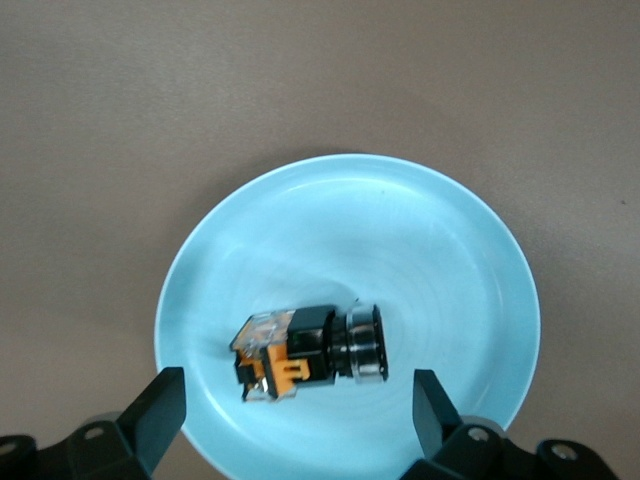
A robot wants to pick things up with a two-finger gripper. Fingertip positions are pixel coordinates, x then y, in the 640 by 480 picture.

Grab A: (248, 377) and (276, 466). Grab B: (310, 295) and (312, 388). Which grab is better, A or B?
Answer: B

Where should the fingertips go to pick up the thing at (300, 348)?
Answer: [[295, 279], [321, 399]]

